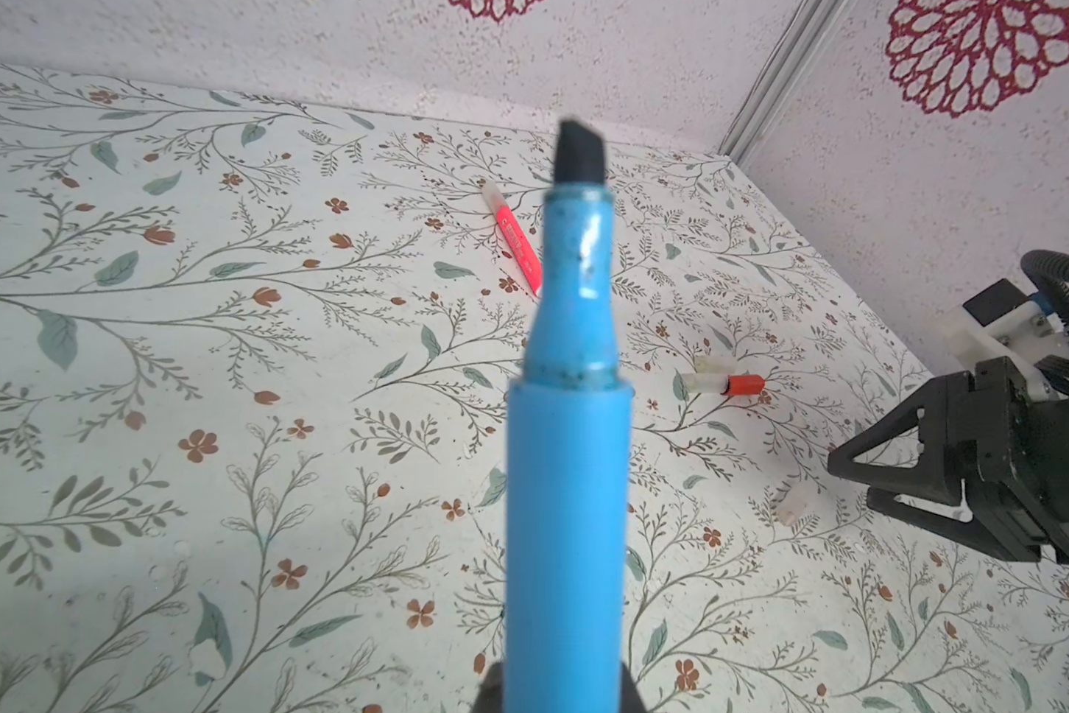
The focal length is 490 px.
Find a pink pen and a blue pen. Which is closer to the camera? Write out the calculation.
Pink pen: pixel (492, 194), depth ≈ 45.3 cm
Blue pen: pixel (570, 399), depth ≈ 5.5 cm
Depths: 5.5 < 45.3
Closer: blue pen
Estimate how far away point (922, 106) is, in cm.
59.7
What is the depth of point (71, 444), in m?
0.229
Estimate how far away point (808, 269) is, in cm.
62.9
